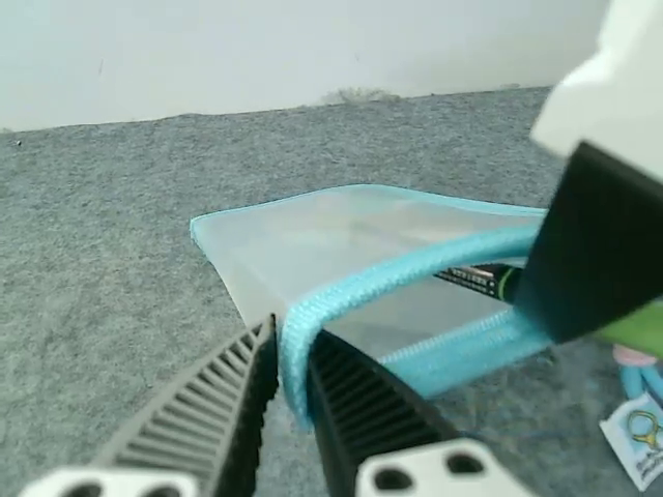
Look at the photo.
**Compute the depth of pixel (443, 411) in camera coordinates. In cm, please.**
About 21.2 centimeters.

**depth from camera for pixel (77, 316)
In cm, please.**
About 26.9 centimeters.

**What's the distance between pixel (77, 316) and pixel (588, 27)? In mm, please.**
About 460 millimeters.

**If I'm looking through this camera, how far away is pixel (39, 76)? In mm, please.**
About 411 millimeters.

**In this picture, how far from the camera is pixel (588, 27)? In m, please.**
About 0.410 meters.

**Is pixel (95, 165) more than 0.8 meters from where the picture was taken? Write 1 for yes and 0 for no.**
0

